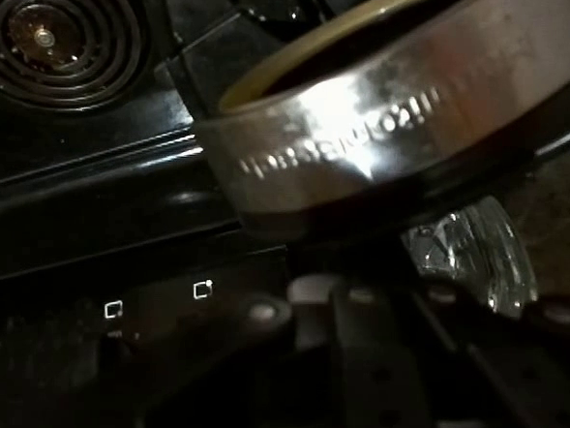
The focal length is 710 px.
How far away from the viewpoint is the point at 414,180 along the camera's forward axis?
0.494ft

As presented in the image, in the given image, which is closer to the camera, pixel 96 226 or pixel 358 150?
pixel 358 150

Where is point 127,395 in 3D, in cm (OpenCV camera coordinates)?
(-2.2, 2.5, 9.8)

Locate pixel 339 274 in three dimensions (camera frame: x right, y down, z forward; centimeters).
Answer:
(1.0, 1.2, 14.2)

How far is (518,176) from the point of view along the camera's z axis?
154 millimetres

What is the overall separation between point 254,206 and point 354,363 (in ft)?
0.247

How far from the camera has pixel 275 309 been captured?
0.406 feet

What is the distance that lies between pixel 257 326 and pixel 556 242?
559 mm

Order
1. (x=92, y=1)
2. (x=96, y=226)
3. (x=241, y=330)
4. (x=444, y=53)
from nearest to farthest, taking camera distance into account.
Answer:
(x=241, y=330) < (x=444, y=53) < (x=92, y=1) < (x=96, y=226)

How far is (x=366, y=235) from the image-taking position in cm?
15.4

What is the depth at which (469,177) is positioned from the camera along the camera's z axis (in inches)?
5.91

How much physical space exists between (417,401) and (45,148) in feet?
1.944

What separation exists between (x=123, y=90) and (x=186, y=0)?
37.0 centimetres

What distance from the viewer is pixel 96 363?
1.584ft

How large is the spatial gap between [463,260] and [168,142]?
0.288 m

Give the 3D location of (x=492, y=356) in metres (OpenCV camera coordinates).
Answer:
(0.029, 0.020, 0.104)

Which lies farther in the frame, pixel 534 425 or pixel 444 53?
pixel 444 53

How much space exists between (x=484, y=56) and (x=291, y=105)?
3.9cm

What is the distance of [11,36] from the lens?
532mm

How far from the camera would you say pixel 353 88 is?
14.4cm

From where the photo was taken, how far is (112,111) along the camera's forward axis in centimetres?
60.5

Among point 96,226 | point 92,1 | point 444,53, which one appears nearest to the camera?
point 444,53

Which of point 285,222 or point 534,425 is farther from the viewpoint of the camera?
point 285,222
